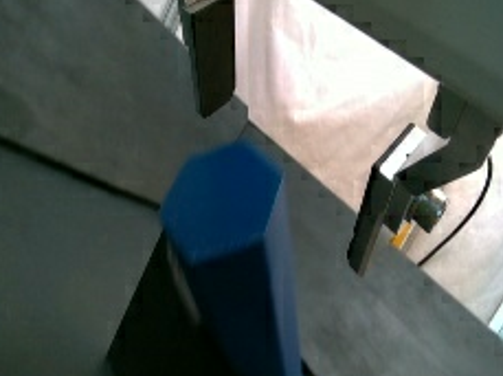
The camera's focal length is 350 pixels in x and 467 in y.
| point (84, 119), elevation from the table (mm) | 42 |
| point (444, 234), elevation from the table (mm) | 202 |
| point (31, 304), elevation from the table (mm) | 0 |
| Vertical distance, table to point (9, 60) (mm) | 52 |
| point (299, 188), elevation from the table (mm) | 122 |
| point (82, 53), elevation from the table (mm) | 85 |
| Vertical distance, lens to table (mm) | 133 |
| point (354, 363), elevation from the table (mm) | 40 |
